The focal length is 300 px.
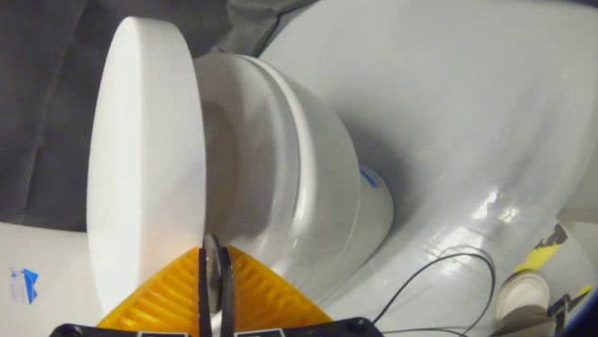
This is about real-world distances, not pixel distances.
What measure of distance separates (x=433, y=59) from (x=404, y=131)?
17.6 cm

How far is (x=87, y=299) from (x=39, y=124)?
0.67 m

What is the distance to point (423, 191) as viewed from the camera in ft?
1.68

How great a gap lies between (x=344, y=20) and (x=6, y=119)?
1.03m

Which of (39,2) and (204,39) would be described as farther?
(204,39)

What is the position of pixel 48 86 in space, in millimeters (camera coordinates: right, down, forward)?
(-714, -261, 617)

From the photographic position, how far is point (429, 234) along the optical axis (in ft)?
1.59

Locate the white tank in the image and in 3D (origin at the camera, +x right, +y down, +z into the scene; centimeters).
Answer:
[7, 299], at (-40.5, 26.6, 24.8)

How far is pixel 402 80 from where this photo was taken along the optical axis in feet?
1.86

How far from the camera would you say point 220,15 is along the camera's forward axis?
0.80 meters

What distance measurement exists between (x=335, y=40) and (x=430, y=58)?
0.27 metres

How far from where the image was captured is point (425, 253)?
1.581ft

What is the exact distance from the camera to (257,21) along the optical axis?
82.0 cm

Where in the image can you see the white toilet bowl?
(301,173)

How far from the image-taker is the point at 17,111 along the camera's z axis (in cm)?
57.1

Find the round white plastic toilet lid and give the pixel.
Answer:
(146, 163)

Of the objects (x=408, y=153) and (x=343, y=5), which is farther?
(x=343, y=5)

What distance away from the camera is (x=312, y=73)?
2.365 ft

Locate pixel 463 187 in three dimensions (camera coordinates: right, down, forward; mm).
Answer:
(292, 47, 464)

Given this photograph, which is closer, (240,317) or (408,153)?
(240,317)
